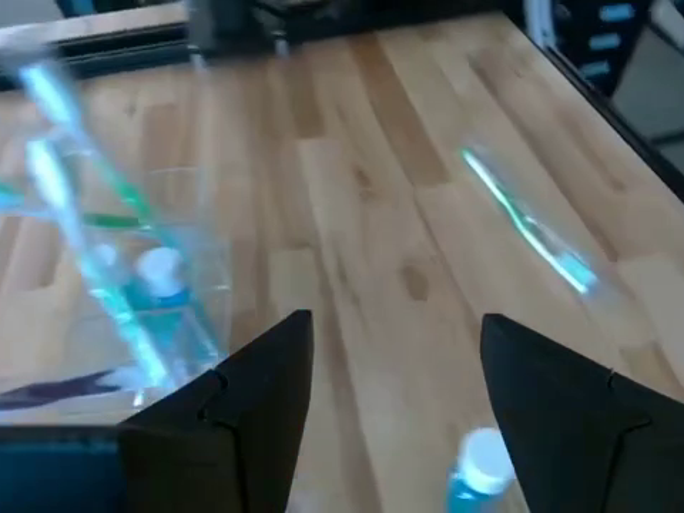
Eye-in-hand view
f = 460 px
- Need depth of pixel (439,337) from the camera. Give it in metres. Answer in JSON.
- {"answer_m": 0.349}
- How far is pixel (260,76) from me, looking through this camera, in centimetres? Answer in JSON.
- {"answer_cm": 59.4}
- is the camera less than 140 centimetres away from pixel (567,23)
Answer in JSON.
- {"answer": true}
